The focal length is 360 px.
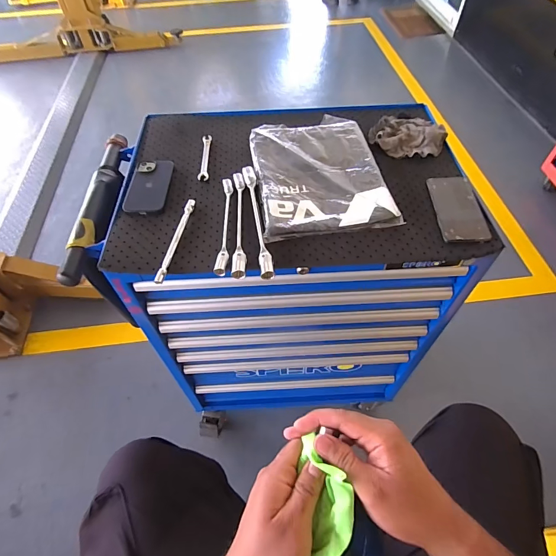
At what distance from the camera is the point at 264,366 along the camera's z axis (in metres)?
1.02

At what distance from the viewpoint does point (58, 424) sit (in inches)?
55.36

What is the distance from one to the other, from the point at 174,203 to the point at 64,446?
1.19 m

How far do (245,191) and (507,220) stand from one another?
1.79 m

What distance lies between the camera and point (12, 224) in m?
1.99

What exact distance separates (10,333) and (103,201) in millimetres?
1156

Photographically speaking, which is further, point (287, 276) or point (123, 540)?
point (287, 276)

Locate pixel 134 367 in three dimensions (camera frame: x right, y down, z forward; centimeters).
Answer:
(-60.2, 37.3, 150.9)

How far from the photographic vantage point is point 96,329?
1.57m

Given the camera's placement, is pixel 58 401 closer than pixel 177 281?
No

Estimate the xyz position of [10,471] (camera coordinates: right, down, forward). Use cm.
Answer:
(-97.6, 70.6, 131.5)

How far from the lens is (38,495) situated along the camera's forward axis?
1257 millimetres

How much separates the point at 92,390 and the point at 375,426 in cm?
145.7

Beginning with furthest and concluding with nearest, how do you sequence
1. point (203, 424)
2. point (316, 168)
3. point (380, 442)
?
point (203, 424) > point (316, 168) > point (380, 442)

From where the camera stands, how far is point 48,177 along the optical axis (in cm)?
223.7

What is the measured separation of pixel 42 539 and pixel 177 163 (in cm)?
129.0

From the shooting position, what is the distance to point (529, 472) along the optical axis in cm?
49.2

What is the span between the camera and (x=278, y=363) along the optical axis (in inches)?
40.20

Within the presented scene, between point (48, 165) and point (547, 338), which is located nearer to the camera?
point (547, 338)

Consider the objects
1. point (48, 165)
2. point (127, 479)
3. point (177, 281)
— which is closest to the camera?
point (127, 479)

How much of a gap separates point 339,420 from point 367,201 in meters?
0.44

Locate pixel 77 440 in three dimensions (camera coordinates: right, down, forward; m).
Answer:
(-0.757, 0.615, 1.357)

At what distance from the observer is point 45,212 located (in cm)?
207.4
